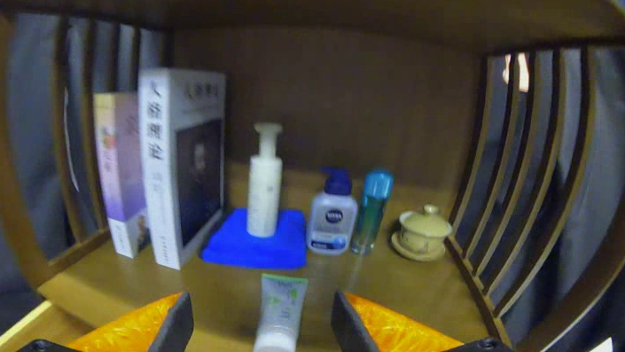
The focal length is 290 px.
Question: The thin teal bottle at (372, 210) is how far from the camera?
Answer: Around 37.4 centimetres

Question: How far is the small lidded cup at (424, 228) from the thin teal bottle at (372, 210)?
Answer: Around 8.5 centimetres

Question: Could you estimate how far the blue cloth at (254, 250) is from the camera?
Answer: Around 35.0 centimetres

Question: Could you check if the short bottle at (333, 211) is closer to the camera than 20 centimetres?
Answer: No

